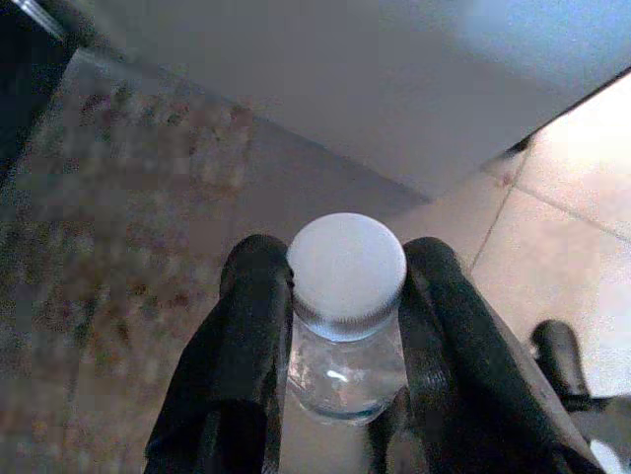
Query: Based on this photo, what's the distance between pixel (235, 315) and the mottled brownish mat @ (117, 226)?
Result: That's roughly 68.2 cm.
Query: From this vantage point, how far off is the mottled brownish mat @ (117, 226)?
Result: I'd estimate 67.0 cm.
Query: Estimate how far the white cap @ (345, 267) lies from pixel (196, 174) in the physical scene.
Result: Best guess: 62.7 cm.
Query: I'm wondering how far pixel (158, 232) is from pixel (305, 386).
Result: About 60.7 cm.
